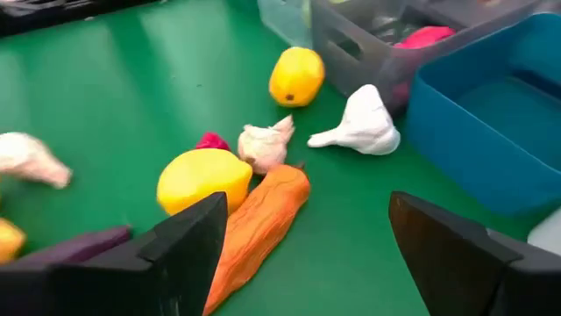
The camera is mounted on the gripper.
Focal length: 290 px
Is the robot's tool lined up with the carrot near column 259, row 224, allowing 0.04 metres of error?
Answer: no
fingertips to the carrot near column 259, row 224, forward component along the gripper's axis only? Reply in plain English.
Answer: Along where the gripper points, the separation between its tips and the carrot near column 259, row 224 is 0.065 metres.
